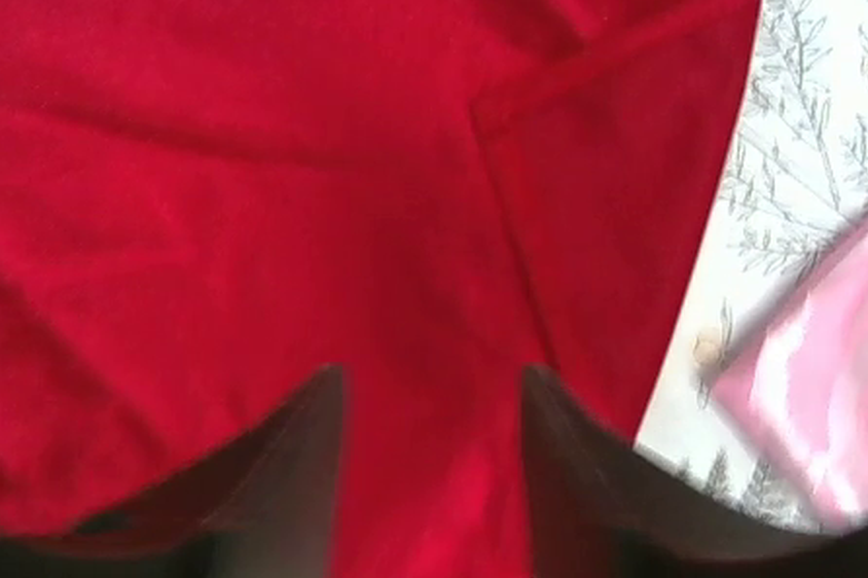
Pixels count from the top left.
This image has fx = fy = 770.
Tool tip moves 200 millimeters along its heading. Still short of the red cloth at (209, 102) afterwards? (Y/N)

N

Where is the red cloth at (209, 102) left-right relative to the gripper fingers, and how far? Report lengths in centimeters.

left: 6.6 centimeters

